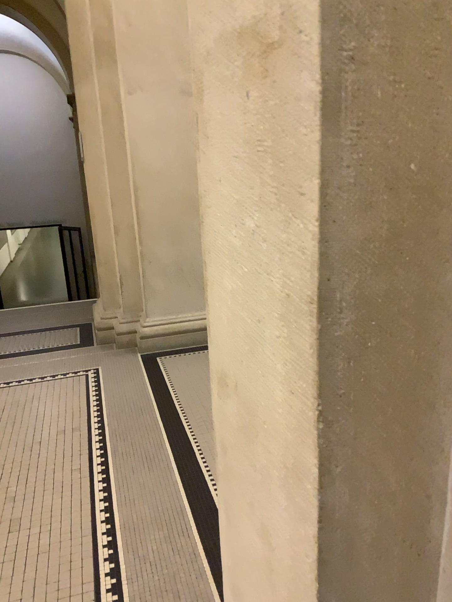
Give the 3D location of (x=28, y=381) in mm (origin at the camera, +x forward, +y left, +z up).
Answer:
(3801, 1493, -658)

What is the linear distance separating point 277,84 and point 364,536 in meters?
0.55

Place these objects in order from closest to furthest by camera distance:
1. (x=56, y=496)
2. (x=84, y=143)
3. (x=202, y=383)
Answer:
(x=56, y=496), (x=202, y=383), (x=84, y=143)

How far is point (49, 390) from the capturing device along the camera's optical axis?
362cm

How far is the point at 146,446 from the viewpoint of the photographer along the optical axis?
2826mm

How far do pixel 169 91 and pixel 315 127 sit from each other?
3705 millimetres

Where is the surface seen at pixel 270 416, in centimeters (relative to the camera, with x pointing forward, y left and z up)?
(72, -7, -18)

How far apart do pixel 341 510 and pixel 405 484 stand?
9 cm

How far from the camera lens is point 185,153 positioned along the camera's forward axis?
3957 millimetres

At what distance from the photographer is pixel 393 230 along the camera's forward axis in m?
0.53

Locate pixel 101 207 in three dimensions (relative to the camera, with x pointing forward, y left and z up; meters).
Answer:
(4.24, 1.05, 0.74)

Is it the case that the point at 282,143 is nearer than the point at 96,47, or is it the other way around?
the point at 282,143

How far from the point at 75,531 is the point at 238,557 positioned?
1430mm

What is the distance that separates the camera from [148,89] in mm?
3846

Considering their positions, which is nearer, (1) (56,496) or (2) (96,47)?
(1) (56,496)

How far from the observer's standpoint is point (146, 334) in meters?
4.37

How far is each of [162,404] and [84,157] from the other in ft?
7.21

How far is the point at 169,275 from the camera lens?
4207mm

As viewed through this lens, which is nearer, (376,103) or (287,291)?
(376,103)

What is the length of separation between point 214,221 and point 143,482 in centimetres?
199

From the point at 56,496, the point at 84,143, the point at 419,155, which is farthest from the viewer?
the point at 84,143

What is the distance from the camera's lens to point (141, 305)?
14.1 feet

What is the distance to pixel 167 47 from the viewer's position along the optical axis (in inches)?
148
